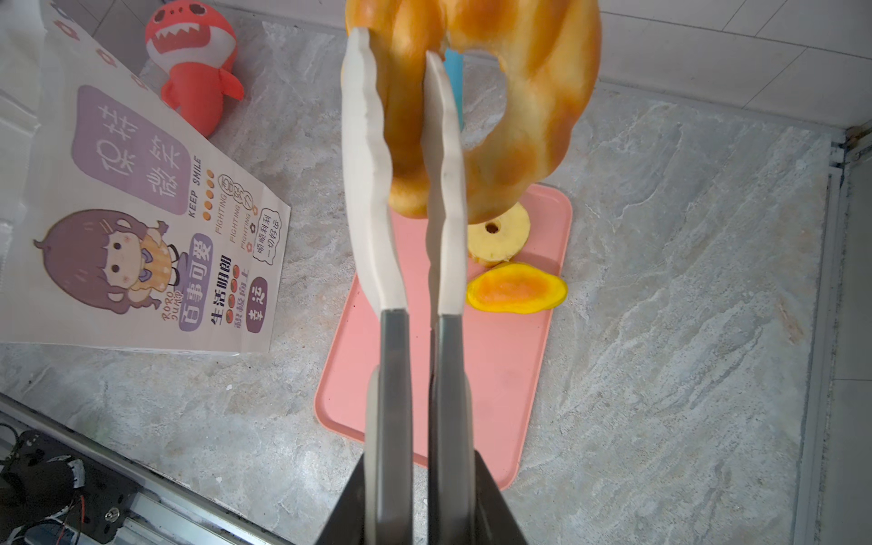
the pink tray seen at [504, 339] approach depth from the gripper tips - 0.271 m
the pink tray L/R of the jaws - right
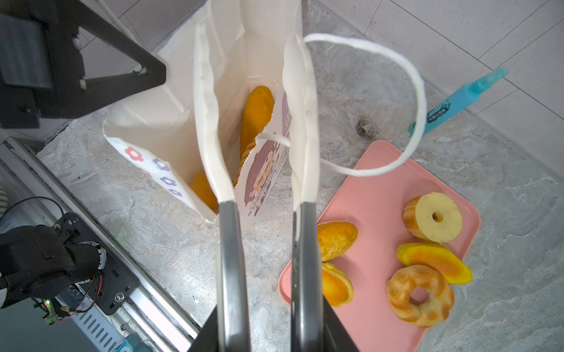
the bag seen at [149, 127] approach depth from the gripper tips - 0.138 m
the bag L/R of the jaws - left
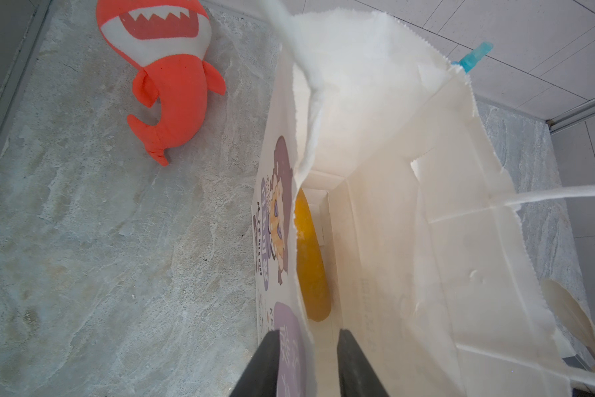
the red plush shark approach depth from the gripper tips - 0.268 m
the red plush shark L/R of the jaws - left
